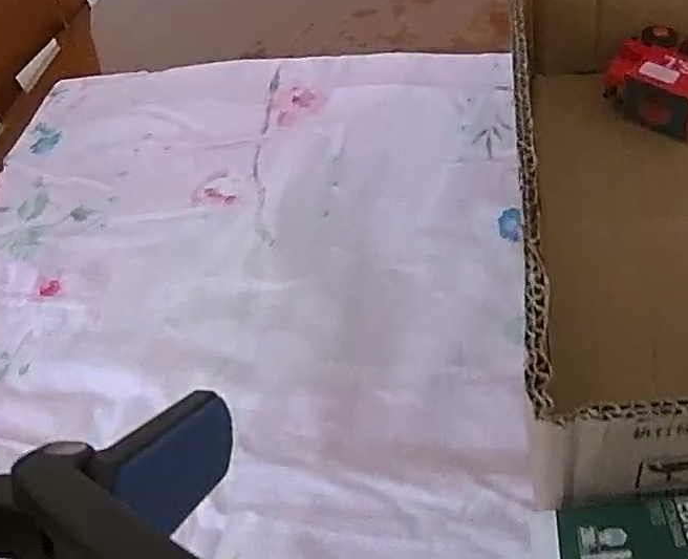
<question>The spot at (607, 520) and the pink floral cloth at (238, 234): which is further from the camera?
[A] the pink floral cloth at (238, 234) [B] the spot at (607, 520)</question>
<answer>A</answer>
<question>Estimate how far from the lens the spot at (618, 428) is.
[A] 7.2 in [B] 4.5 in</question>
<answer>A</answer>
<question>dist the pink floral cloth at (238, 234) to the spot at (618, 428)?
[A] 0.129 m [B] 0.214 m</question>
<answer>B</answer>
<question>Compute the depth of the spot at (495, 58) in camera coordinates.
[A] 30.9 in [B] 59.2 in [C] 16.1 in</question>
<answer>C</answer>
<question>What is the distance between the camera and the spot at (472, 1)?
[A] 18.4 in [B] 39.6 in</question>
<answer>A</answer>
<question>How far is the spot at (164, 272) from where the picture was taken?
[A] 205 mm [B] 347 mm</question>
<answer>B</answer>
